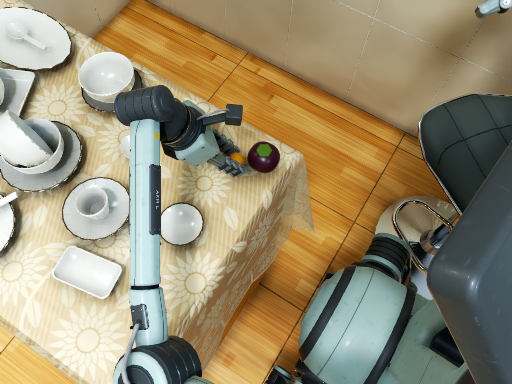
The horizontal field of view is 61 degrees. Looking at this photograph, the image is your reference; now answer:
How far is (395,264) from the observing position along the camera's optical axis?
944 mm

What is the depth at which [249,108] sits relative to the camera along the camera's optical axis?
176.1 centimetres

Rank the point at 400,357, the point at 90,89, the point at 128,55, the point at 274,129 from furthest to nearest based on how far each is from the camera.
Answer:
the point at 128,55 > the point at 274,129 > the point at 90,89 > the point at 400,357

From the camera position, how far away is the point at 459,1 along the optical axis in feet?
3.89

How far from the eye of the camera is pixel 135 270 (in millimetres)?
534

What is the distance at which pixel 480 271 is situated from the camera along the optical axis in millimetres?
241

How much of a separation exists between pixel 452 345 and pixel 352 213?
0.92 meters

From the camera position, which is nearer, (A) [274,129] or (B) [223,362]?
(B) [223,362]

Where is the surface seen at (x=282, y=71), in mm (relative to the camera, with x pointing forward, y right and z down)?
(1840, 112, -508)

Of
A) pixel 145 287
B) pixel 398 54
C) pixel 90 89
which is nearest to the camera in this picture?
pixel 145 287

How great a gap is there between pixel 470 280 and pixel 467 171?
0.80m

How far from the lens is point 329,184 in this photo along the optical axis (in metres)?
1.63

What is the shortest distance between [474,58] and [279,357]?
42.80 inches

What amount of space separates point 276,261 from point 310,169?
15.03 inches

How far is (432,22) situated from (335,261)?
0.81m

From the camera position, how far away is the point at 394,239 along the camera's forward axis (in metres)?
0.97

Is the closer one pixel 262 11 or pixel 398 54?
pixel 398 54

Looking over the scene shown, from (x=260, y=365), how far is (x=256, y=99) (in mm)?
1008

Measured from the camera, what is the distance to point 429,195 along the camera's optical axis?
161.7 centimetres

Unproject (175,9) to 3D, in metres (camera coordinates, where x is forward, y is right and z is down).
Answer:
(1.923, -0.354, -0.804)

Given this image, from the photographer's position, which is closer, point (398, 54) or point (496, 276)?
point (496, 276)

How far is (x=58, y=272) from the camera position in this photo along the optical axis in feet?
2.37

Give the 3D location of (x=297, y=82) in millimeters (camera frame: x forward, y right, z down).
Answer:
(1818, 173, -456)
